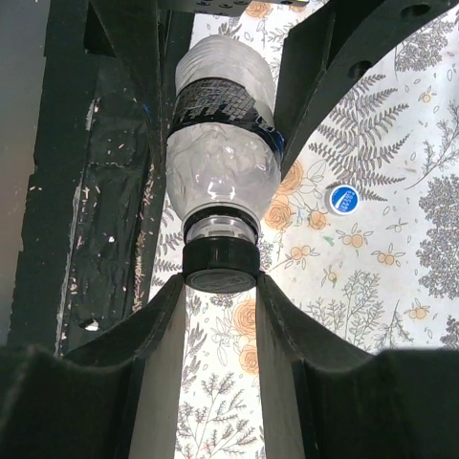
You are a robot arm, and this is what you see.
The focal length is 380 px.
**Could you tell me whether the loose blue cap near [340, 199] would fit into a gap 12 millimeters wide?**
no

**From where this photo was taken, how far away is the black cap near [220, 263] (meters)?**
Depth: 0.133 meters.

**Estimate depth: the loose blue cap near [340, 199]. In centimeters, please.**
Its depth is about 35.6 centimeters.

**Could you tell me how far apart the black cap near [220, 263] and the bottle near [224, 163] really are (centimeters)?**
Looks like 4.3 centimeters.

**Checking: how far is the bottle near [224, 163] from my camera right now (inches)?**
About 6.0 inches.

